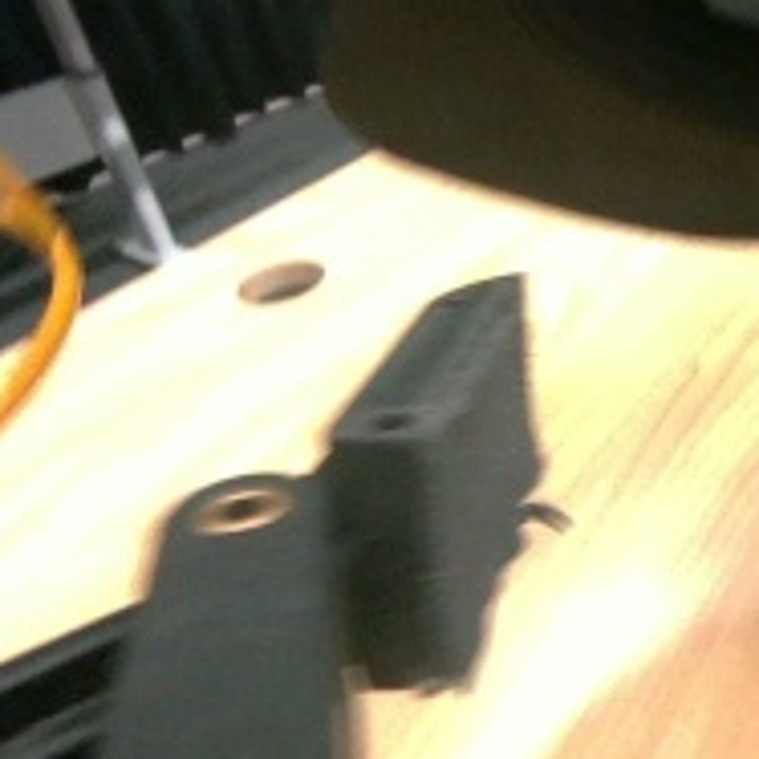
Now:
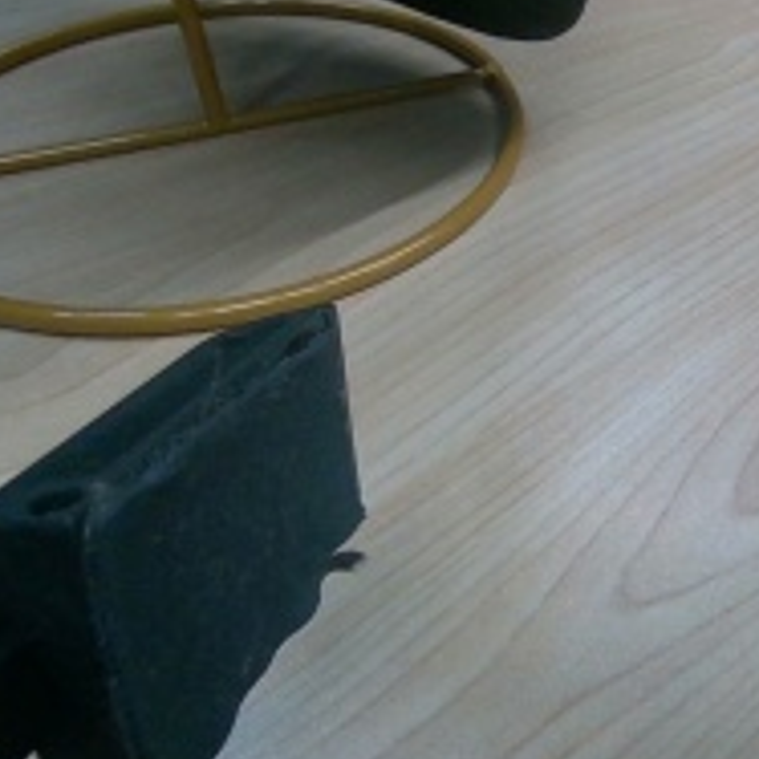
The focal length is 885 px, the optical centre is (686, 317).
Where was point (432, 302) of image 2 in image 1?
out of view
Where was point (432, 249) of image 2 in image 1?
out of view
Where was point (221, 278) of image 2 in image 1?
out of view
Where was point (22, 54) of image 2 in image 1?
out of view
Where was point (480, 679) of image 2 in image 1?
out of view
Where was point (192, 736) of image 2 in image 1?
on the gripper
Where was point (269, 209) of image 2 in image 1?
out of view
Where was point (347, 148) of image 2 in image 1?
out of view
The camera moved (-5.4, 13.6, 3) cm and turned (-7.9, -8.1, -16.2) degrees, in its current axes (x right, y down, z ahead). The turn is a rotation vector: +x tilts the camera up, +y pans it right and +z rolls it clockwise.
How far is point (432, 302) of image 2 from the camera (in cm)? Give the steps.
Same point in image 1: out of view, so can't triangulate
Depth ≈ 19.5 cm
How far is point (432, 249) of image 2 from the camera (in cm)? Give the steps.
Same point in image 1: out of view, so can't triangulate
Depth ≈ 20.6 cm
